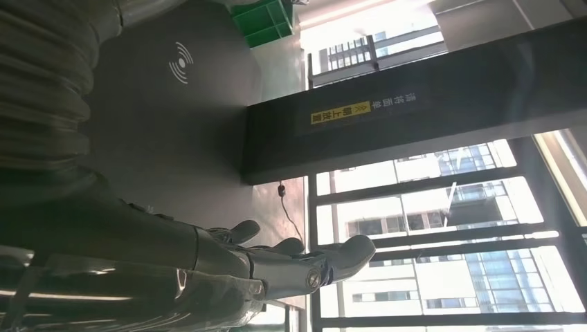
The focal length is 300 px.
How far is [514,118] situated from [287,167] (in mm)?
296

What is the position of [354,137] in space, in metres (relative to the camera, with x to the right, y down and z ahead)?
(0.088, -0.047, 0.423)

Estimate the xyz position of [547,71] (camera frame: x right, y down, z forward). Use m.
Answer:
(0.321, -0.124, 0.371)

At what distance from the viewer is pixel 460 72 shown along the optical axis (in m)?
0.41

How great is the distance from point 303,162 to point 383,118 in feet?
0.42

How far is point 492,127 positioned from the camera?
363mm

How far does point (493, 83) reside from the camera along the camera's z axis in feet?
1.27

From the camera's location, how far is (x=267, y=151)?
18.53 inches

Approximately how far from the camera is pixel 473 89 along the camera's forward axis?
391mm

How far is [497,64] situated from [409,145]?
16.3 centimetres

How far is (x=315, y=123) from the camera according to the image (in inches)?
18.06

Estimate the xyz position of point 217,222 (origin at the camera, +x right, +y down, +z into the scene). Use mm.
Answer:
(-97, 68, 388)

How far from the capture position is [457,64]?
16.35 inches

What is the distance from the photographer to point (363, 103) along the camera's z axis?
44.3 cm

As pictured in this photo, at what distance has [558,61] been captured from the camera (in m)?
0.37
